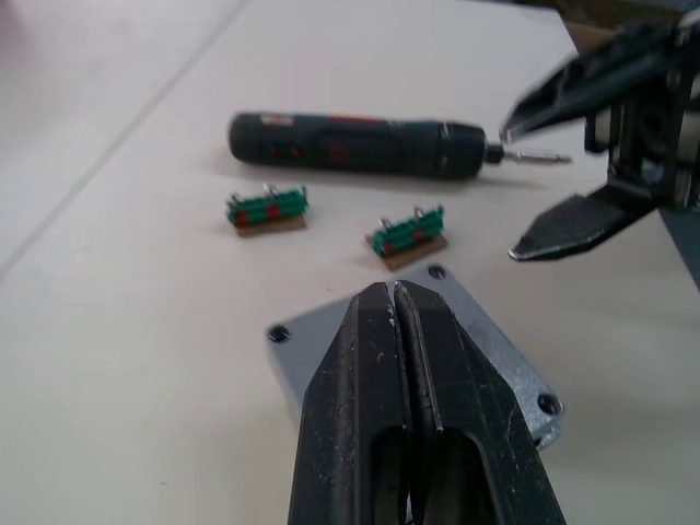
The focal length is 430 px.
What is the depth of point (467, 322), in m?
0.16
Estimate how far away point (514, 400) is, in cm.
6.3
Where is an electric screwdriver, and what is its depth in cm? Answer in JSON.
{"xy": [423, 148], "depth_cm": 27.9}
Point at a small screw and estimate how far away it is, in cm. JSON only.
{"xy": [278, 334], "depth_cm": 15.1}
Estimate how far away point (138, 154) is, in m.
0.30
